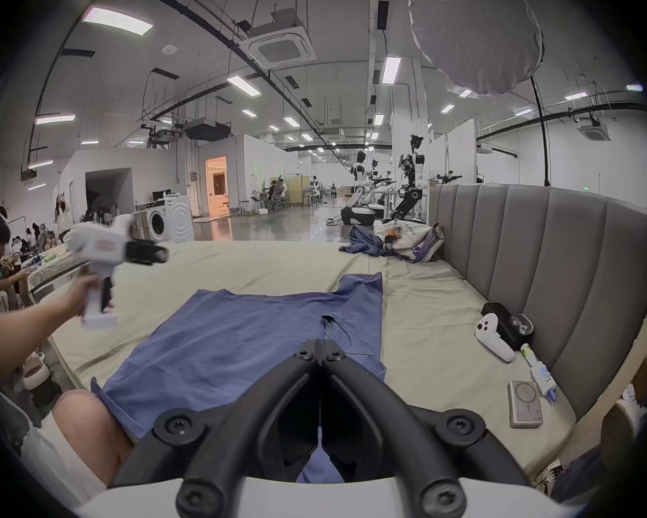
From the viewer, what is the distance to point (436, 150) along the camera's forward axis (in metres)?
3.054

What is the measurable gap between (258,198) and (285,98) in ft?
11.480

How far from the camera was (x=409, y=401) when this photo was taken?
25.1cm

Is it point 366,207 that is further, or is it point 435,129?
point 435,129

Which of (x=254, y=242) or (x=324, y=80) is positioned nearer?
(x=254, y=242)

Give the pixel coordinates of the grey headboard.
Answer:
(534, 250)

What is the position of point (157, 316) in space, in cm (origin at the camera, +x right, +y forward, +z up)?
(-46.5, 43.5, -16.4)

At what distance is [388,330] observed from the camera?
427mm

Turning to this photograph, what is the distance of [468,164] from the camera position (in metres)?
2.034

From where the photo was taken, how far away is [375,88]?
5125mm

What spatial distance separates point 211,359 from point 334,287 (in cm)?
41.4

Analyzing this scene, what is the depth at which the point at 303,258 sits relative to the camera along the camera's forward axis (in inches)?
35.63

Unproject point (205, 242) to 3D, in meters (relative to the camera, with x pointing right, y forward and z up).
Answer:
(-0.804, 1.240, 0.114)

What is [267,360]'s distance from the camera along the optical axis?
338 mm

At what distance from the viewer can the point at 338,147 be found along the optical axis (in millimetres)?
6746

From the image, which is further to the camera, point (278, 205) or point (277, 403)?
point (278, 205)

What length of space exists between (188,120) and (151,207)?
5669mm

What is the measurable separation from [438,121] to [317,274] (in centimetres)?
800.7
